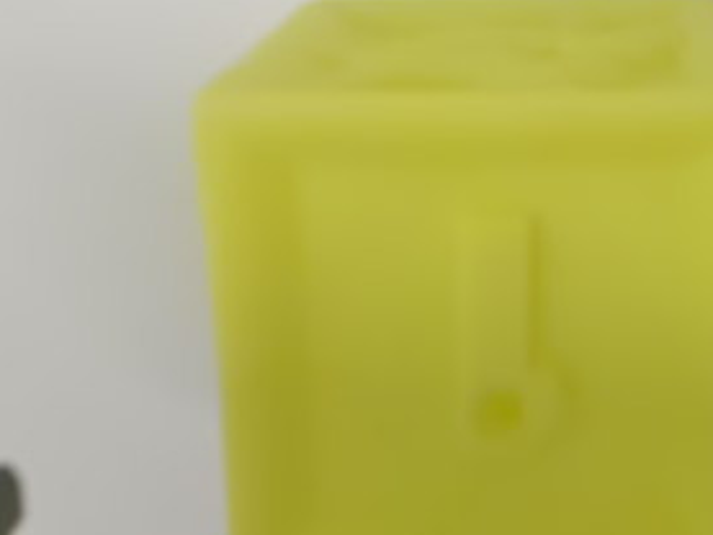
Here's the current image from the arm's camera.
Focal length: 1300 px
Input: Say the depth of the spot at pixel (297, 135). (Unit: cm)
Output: 12.4 centimetres
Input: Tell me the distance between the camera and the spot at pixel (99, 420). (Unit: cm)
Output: 19.5 centimetres
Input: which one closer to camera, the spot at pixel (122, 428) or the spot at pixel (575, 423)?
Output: the spot at pixel (575, 423)
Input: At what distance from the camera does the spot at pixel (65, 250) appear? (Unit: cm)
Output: 18.7 centimetres
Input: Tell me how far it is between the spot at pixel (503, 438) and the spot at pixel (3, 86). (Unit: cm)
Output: 8.7 centimetres
